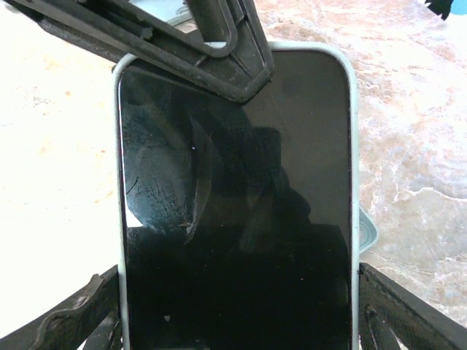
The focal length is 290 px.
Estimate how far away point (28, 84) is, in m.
0.326
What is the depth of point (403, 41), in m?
0.372
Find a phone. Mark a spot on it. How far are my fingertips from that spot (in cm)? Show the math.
Where the fingertips would meet: pixel (242, 279), depth ≈ 9.5 cm
Phone: pixel (241, 193), depth ≈ 8.5 cm
Ahead = object depth − fingertip depth = 8.5 − 9.5 = -1.0 cm
Right of the fingertips ≈ -0.1 cm
Down from the fingertips ≈ -2.9 cm
Total distance = √(ahead² + right² + down²) = √((-1.0)² + (-0.1)² + (-2.9)²) = 3.1 cm
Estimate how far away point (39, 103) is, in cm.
31.6
